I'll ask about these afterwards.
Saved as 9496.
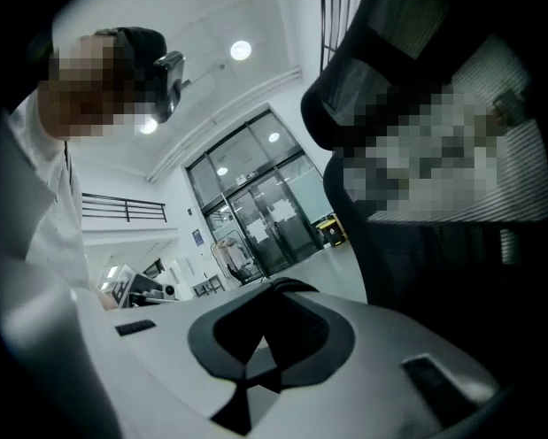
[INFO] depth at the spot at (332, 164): 0.8 feet
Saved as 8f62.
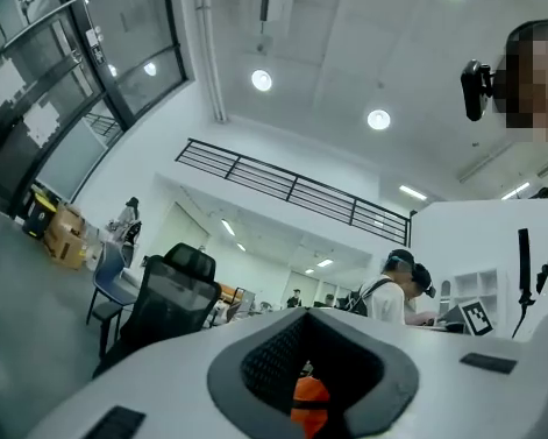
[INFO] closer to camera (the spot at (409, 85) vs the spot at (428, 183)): The spot at (409, 85)
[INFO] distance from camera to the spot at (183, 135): 13.6 feet
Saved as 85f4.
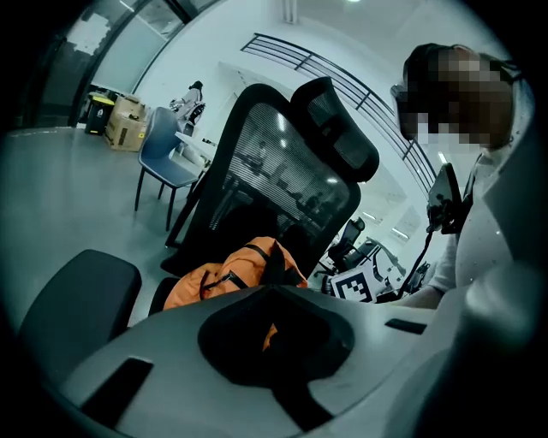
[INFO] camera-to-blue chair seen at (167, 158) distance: 3.0 feet
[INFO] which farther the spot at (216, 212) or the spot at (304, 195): The spot at (304, 195)
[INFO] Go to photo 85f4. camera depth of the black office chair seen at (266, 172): 1.0 feet
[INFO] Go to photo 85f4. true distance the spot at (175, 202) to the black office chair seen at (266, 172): 4.7 feet
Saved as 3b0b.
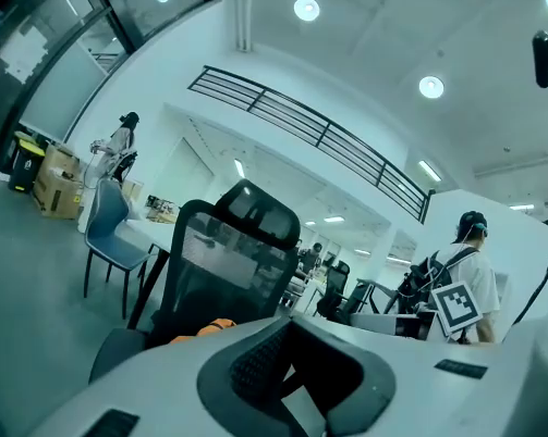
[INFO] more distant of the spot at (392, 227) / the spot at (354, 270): The spot at (354, 270)
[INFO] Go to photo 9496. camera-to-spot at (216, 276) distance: 10.8 feet
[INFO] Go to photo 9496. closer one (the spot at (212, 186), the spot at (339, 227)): The spot at (339, 227)
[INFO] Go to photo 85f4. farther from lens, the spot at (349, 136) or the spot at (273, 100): The spot at (349, 136)
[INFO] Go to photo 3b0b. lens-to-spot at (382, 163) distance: 10.3 feet
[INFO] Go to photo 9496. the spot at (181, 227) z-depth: 11.6 feet
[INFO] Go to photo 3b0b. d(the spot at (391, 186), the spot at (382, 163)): 1.9 feet
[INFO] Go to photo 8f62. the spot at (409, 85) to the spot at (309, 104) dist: 8.8 feet
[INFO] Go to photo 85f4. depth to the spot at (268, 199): 1.1 feet
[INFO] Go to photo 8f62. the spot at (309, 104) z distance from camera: 14.6 feet
